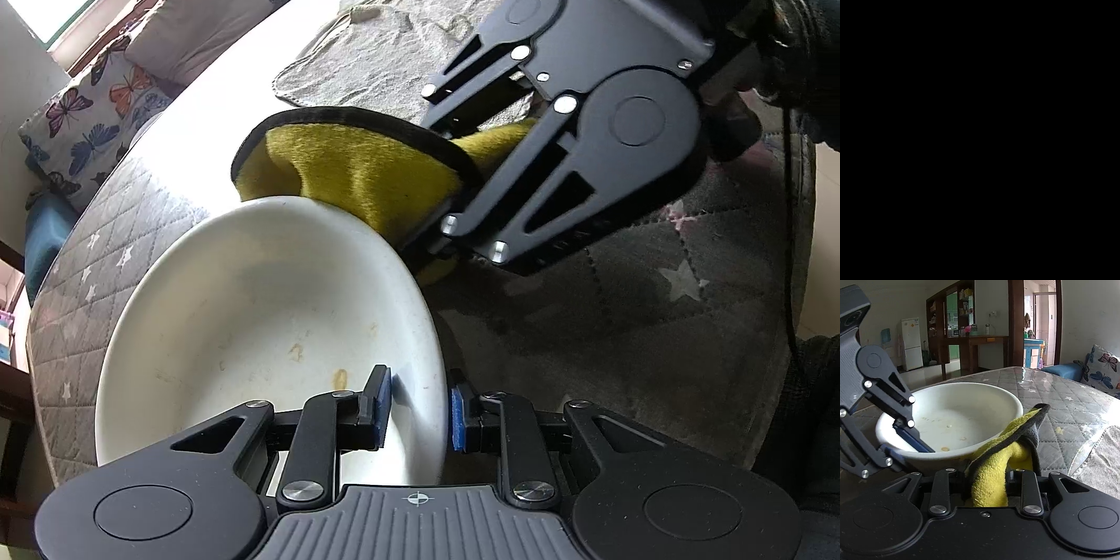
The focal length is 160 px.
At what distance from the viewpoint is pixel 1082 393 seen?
0.41m

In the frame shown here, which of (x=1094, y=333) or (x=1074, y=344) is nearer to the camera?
(x=1094, y=333)

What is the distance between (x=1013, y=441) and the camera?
0.372 feet

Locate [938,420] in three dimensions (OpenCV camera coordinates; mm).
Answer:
(-75, 0, 284)

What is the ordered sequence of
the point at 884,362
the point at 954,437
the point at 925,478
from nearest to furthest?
the point at 925,478 < the point at 884,362 < the point at 954,437

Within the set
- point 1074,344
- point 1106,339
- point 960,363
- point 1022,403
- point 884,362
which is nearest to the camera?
point 884,362

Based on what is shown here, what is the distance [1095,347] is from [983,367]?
2.05 meters

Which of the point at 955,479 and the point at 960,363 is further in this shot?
the point at 960,363

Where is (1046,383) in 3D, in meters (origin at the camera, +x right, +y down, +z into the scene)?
(0.209, -0.116, 0.468)

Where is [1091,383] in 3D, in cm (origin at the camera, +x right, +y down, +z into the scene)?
(108.8, -36.4, 128.0)

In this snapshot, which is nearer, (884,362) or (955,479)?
(955,479)

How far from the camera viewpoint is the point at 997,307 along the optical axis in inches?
83.93

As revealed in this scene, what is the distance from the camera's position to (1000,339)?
2204 mm

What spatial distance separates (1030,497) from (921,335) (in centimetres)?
484.5

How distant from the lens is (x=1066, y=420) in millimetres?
278

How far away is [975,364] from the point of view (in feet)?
9.13

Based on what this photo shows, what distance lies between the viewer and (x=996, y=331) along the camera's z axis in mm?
2326

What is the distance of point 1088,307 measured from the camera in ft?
3.82

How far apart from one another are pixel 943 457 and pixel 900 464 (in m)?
0.05

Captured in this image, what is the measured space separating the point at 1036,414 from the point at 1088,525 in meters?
0.11

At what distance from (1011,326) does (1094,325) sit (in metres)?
1.24

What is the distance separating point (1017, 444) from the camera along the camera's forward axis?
0.12 meters

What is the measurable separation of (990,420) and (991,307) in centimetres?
270.9
